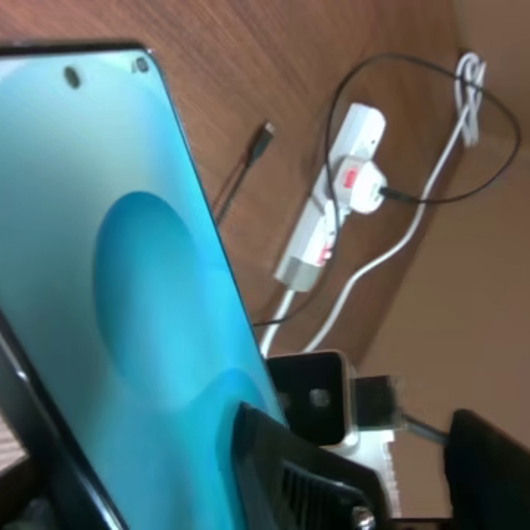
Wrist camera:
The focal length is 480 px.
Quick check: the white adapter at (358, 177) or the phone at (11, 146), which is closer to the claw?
the phone

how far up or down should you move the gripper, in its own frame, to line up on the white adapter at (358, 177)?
down by 5.2 cm

